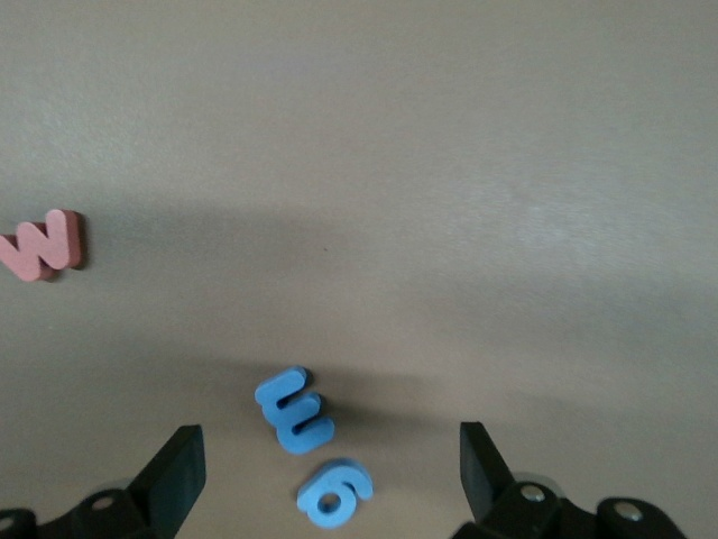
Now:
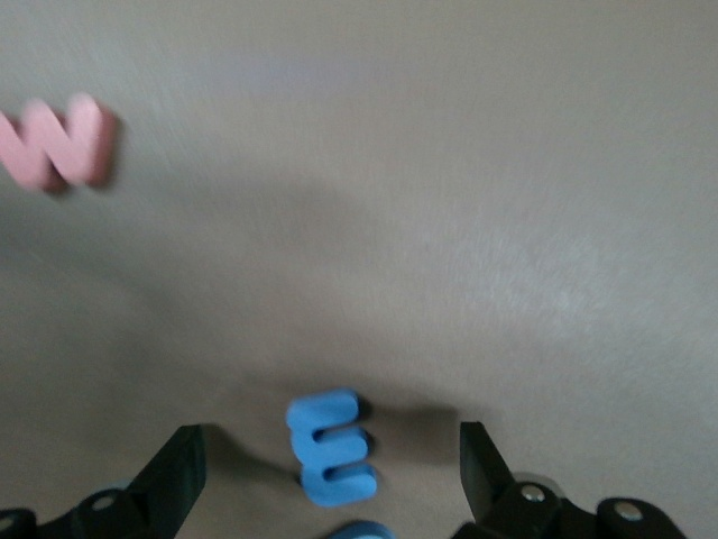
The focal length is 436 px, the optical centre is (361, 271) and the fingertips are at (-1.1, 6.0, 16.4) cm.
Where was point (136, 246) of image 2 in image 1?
[119, 302]
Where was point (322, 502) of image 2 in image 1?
[296, 451]
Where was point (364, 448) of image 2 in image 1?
[317, 406]
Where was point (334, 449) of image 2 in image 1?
[295, 411]
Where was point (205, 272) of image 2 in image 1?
[176, 307]
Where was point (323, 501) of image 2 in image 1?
[297, 450]
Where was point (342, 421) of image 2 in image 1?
[295, 390]
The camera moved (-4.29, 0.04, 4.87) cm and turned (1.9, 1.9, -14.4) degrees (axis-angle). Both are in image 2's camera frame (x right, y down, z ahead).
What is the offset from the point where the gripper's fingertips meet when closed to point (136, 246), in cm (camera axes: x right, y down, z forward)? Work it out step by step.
In image 1: (119, 302)
Lens distortion: small
Corrected for the turn = (119, 302) rotated by (-1.9, -1.9, 14.4) degrees = (98, 253)
Disparity in x = 98 - 136 = -38 px
Pixels from centre = 98 - 361 = -263 px
Depth = (focal length · move right - pixels from centre · move ahead) / disparity = (436 · (-4.29) - (-263) · 4.87) / (-38) = (-1870.44 - (-1280.81)) / (-38) = -589.63 / (-38) = 15.5 cm
Right of the camera = (x - centre x) · depth / focal length = (136 - 361) · 15.5 / 436 = -8.0 cm
Down from the camera = (y - centre y) · depth / focal length = (246 - 271) · 15.5 / 436 = -0.9 cm
Offset = (right, down, depth) - fingertips = (-8.0, -0.9, 15.5) - (-1.1, 6.0, 16.4) = (-6.9, -6.9, -0.9) cm
If I closed now, would that point be between the fingertips? no
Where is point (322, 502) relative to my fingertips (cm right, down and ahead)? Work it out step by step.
In image 1: (296, 451)
Lens distortion: small
Corrected for the turn = (296, 451) rotated by (-1.9, -1.9, 14.4) degrees = (235, 445)
Disparity in x = 235 - 322 = -87 px
Pixels from centre = 235 - 361 = -126 px
Depth = (focal length · move right - pixels from centre · move ahead) / disparity = (436 · (-4.29) - (-126) · 4.87) / (-87) = (-1870.44 - (-613.62)) / (-87) = -1256.82 / (-87) = 14.4 cm
Right of the camera = (x - centre x) · depth / focal length = (322 - 361) · 14.4 / 436 = -1.3 cm
Down from the camera = (y - centre y) · depth / focal length = (502 - 271) · 14.4 / 436 = 7.6 cm
Offset = (right, down, depth) - fingertips = (-1.3, 7.6, 14.4) - (-1.1, 6.0, 16.4) = (-0.2, 1.6, -2.0) cm
If I closed now, would that point be between the fingertips? maybe
